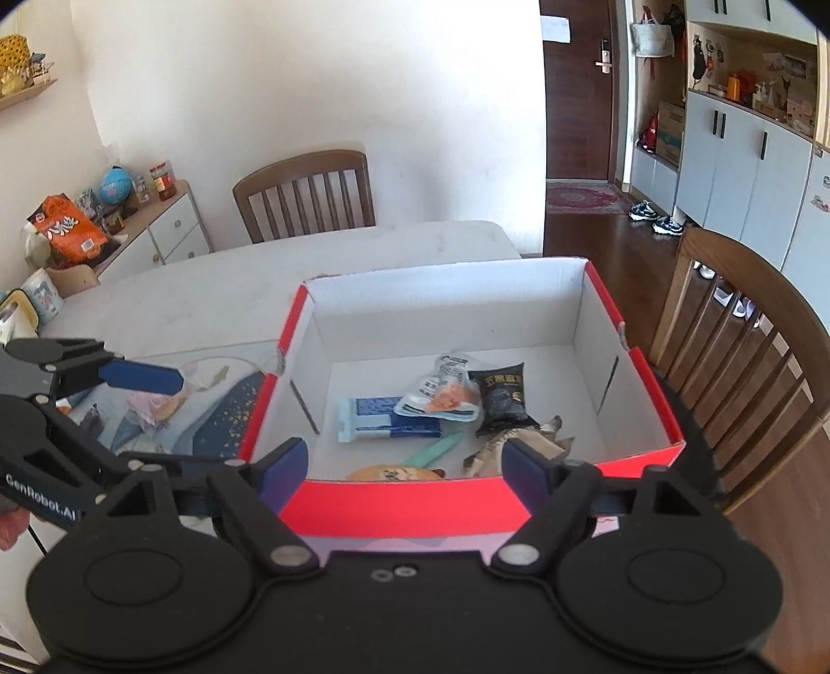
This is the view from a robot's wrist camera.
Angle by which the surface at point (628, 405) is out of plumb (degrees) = 1 degree
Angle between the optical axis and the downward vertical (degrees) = 49 degrees
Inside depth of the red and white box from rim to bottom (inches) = 4.0 inches
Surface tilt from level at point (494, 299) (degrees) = 88 degrees
